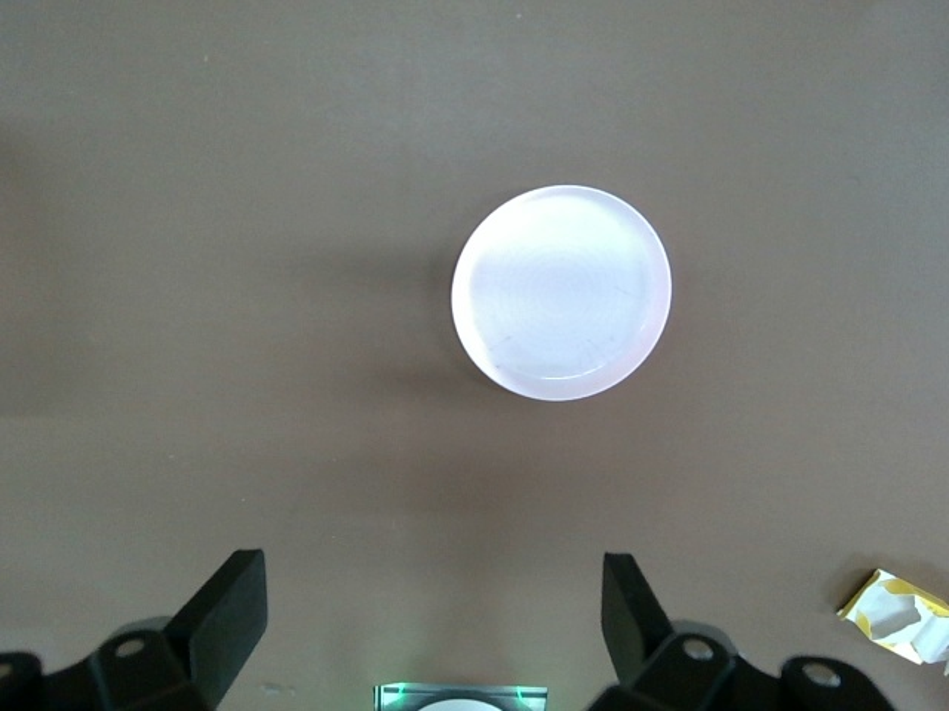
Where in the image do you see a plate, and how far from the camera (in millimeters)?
(561, 292), 496 millimetres

